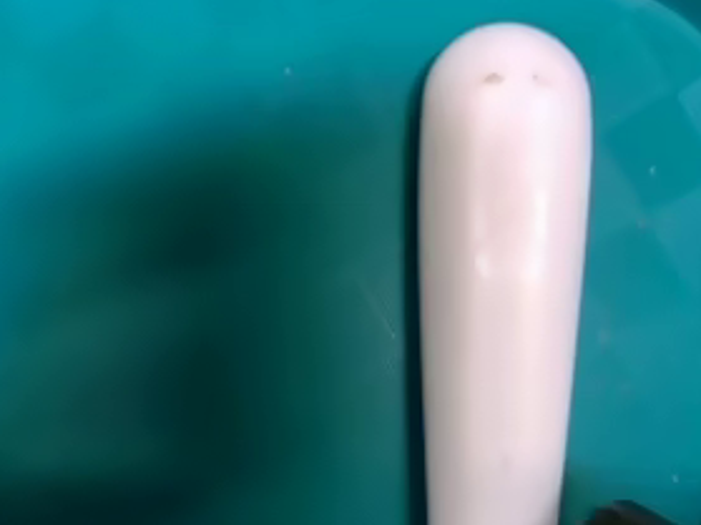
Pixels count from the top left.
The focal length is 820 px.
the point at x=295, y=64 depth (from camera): 4.4 inches
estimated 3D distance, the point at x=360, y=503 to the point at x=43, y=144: 2.6 inches
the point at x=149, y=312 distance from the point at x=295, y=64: 1.6 inches
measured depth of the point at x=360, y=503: 4.3 inches
